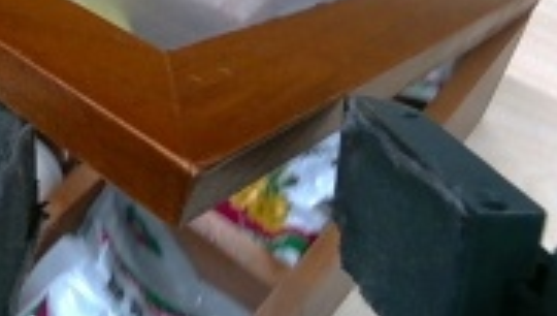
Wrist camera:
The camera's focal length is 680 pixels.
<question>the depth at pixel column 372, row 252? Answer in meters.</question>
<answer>0.093 m.</answer>
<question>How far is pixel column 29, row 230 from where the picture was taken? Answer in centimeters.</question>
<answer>That's 8.6 cm.</answer>
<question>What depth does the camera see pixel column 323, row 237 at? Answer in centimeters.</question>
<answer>17.1 cm, roughly.</answer>
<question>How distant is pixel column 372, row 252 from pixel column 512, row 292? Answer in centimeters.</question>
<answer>My estimate is 1.9 cm.</answer>
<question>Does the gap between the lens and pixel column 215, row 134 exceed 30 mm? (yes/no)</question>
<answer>yes</answer>
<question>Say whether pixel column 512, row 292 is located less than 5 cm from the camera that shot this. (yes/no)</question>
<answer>no</answer>
